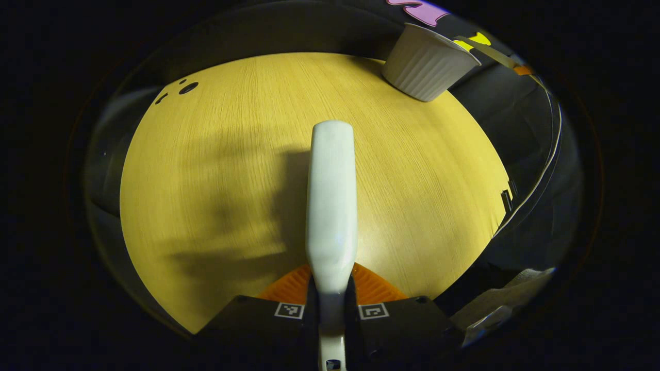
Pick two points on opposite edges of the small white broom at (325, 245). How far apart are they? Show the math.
Real span: about 3.4 cm
Endpoints: (306, 245), (357, 245)
Span in the image = 357 - 306 = 51 px
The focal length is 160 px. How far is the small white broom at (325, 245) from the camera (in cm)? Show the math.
Depth = focal length * real span / span in the image = 160 * 3.4 / 51 = 10.7 cm
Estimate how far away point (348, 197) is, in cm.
11.2
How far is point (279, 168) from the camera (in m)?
0.196
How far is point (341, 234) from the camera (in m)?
0.102
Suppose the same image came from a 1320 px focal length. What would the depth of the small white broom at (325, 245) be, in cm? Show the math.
Depth = focal length * real span / span in the image = 1320 * 3.4 / 51 = 88.0 cm
